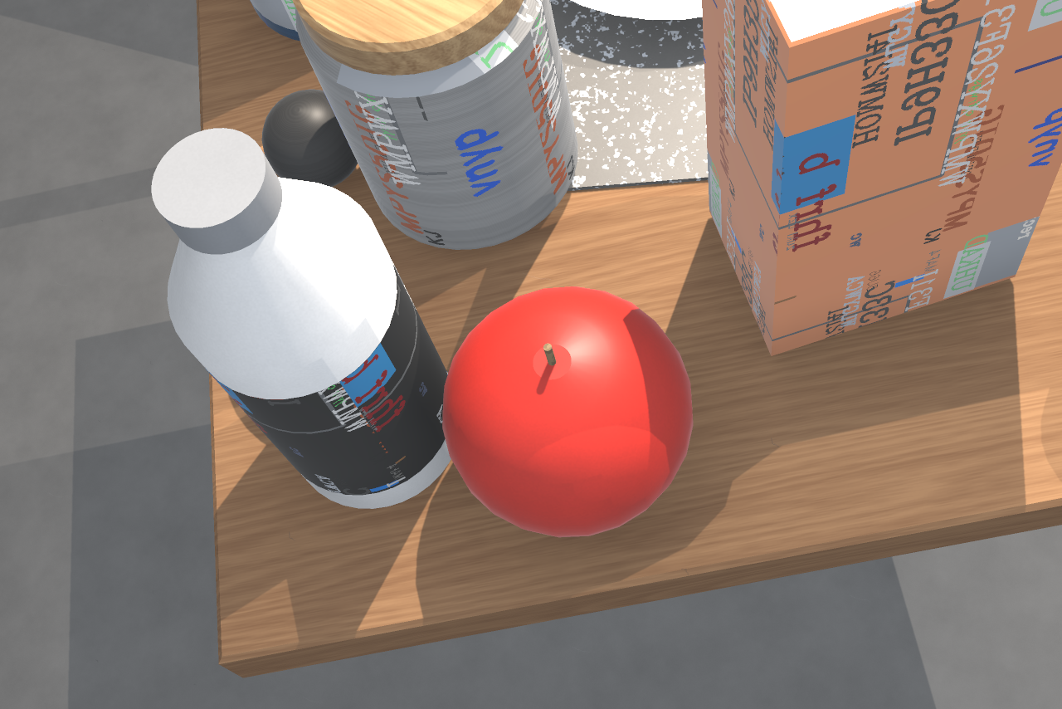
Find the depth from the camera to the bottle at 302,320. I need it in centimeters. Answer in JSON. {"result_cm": 33.6}
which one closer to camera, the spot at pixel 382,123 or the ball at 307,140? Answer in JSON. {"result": "spot at pixel 382,123"}
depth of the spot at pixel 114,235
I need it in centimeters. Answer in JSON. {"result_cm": 140.1}
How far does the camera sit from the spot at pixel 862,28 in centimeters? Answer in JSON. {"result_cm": 29.5}
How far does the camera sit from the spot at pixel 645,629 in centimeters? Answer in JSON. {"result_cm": 112.1}
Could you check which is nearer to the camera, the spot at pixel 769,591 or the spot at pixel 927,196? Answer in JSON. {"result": "spot at pixel 927,196"}
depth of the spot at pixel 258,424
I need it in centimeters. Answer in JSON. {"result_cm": 39.2}
